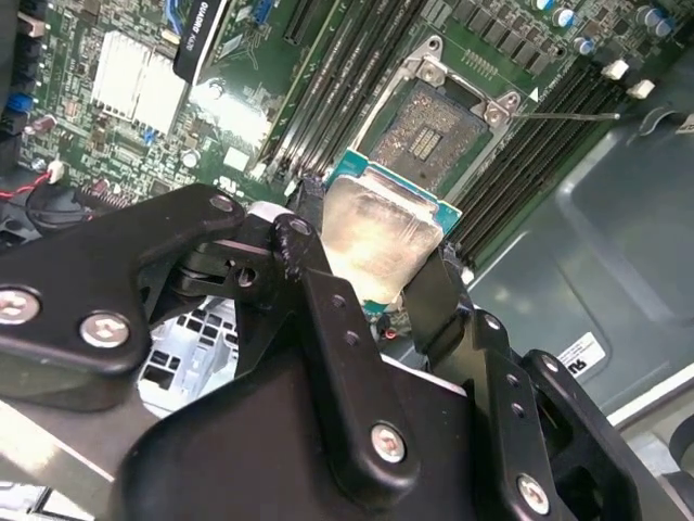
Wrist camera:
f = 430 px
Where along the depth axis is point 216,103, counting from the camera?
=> 24.9 cm.
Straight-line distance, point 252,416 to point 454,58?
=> 22.7 cm.
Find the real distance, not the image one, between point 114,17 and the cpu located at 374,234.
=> 19.4 cm.
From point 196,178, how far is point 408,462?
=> 25.3 cm.
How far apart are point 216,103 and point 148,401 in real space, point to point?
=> 19.2 cm.
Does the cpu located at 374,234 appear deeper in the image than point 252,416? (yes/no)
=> Yes.
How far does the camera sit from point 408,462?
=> 6.1 cm.
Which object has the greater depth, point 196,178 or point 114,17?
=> Point 196,178.
